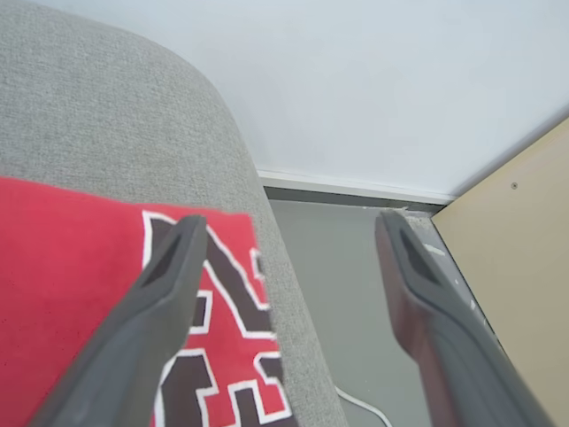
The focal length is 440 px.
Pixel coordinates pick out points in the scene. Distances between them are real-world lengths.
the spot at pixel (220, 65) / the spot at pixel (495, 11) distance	34 centimeters
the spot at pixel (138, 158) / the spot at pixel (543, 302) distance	73 centimeters
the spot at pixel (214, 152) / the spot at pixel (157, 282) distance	21 centimeters
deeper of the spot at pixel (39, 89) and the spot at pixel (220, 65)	the spot at pixel (220, 65)
